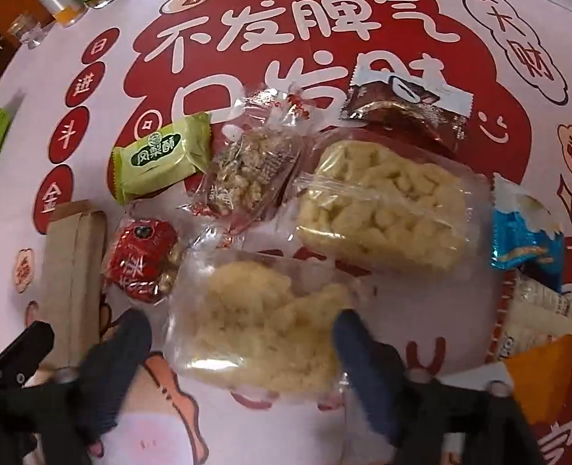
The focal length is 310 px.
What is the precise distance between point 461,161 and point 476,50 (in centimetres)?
12.2

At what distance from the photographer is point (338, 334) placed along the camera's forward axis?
0.10 metres

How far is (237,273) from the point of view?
134 millimetres

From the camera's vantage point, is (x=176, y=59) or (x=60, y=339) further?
(x=176, y=59)

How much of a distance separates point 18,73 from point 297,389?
1.844 feet

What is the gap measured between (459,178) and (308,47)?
0.15 meters

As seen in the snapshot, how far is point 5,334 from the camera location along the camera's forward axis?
6.79 inches

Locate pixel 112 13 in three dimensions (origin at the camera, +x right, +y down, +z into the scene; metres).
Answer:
(-0.216, -0.295, 0.281)

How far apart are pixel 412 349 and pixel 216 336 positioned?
0.322 feet

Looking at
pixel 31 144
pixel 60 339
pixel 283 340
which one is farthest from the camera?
pixel 31 144

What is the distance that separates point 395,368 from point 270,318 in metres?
0.06

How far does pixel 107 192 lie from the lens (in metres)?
0.19

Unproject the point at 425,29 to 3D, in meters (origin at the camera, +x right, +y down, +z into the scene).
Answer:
(0.125, -0.167, 0.198)

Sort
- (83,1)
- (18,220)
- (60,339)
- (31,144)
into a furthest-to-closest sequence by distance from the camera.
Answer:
(83,1) → (31,144) → (18,220) → (60,339)

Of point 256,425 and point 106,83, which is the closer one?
point 256,425

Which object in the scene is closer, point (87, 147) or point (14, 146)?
point (87, 147)

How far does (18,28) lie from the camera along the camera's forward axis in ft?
0.88

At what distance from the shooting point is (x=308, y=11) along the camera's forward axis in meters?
0.22

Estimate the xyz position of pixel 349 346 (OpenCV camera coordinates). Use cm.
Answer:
(2.2, 3.7, 9.6)

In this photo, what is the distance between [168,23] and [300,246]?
26.6 cm

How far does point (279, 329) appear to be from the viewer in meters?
0.13

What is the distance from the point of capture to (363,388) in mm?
81

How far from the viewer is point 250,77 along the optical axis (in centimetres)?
20.3
